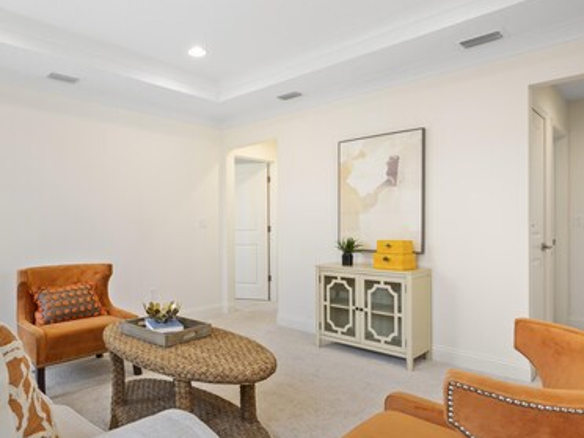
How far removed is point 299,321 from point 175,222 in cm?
181

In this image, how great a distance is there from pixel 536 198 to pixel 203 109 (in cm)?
331

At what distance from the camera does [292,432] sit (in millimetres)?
2319

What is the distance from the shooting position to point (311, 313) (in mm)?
4578

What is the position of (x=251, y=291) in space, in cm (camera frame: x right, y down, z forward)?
(-66, 111, 641)

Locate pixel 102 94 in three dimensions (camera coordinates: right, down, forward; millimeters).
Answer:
(-1916, -1247, 4005)

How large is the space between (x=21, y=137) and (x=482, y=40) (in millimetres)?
3815

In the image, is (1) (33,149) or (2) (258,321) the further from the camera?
(2) (258,321)

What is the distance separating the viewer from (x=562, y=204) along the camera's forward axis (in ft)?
16.8

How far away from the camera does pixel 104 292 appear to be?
3.31m

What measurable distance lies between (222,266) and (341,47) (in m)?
2.97

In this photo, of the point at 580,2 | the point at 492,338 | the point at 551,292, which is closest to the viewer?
the point at 580,2

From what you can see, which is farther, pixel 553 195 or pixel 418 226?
pixel 553 195

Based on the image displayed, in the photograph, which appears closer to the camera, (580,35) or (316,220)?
(580,35)

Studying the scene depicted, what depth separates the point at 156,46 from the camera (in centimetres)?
343

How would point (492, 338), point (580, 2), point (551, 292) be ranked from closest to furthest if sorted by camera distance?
1. point (580, 2)
2. point (492, 338)
3. point (551, 292)

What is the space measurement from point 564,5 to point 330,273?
2489mm

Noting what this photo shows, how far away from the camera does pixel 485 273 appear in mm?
3570

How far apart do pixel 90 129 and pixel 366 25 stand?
270 centimetres

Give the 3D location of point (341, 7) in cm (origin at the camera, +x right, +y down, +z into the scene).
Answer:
(31, -146, 303)

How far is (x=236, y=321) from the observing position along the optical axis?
494cm

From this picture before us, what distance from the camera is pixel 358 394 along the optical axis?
293cm

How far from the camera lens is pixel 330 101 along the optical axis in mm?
4437
